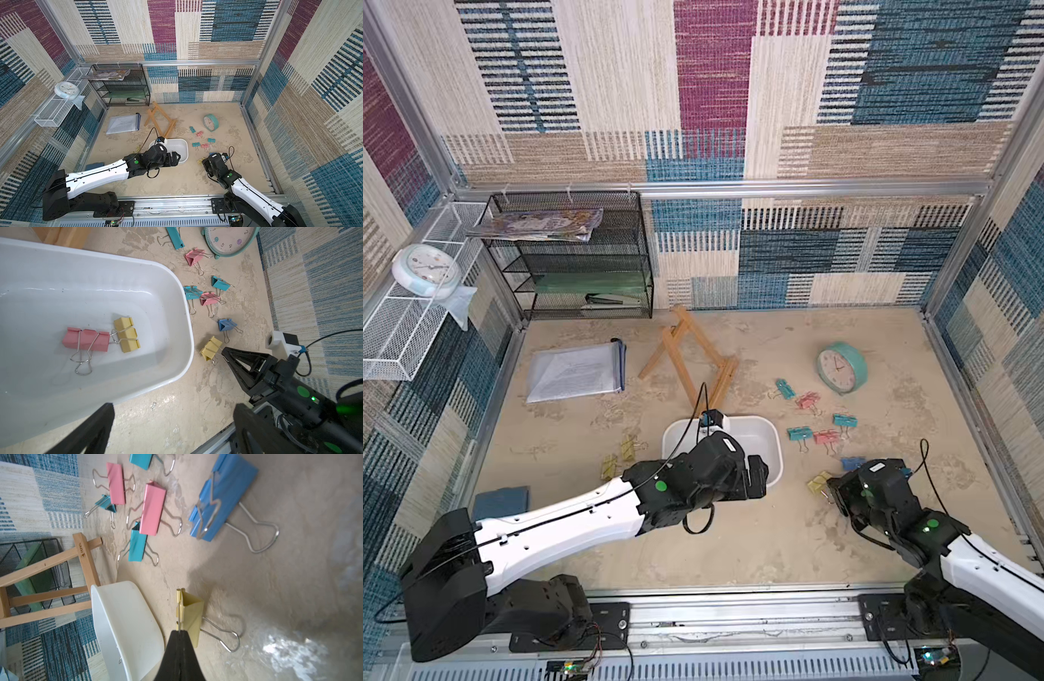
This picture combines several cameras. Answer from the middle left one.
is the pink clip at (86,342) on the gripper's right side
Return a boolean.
False
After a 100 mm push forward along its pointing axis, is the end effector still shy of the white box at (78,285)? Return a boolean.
True
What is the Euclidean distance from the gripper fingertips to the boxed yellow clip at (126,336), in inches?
5.2 in.
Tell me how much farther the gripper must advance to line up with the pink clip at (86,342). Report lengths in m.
0.087 m.
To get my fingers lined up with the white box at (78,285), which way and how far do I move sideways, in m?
0.136 m left.
